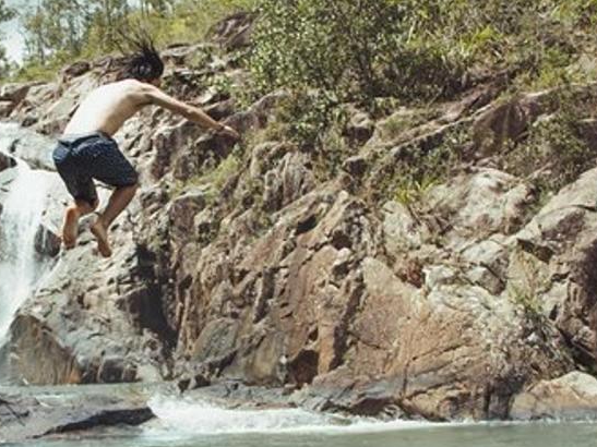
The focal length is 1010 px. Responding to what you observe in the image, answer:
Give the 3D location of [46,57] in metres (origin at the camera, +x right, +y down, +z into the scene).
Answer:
(-19.82, -13.15, 77.71)

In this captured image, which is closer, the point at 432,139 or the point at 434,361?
the point at 434,361

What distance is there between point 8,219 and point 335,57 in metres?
13.0

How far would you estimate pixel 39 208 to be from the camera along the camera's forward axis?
3397 cm

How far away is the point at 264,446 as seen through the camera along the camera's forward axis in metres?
14.9

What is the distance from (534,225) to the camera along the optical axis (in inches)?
817

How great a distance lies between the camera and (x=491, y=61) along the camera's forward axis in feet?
90.4

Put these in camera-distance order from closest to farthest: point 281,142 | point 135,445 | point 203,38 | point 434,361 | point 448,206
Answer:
point 135,445
point 434,361
point 448,206
point 281,142
point 203,38

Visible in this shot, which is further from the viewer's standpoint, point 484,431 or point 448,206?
point 448,206

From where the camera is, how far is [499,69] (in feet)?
88.8

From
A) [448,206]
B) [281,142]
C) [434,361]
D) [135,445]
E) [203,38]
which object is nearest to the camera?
[135,445]

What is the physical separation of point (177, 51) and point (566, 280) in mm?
23326

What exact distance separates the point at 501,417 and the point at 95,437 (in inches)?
277

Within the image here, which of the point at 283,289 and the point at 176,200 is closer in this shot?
the point at 283,289

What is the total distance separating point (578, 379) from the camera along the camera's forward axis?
1854cm

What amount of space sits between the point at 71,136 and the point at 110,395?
15.9 metres

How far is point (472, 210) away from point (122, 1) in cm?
5381

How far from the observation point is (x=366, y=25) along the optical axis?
93.4ft

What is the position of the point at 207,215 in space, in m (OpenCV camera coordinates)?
(-2.68, -0.24, 29.79)

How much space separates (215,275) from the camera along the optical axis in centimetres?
2690

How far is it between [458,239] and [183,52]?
65.4 ft

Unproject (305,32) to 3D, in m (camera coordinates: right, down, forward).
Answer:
(0.17, -5.46, 28.95)

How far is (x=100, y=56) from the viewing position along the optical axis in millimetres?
49859
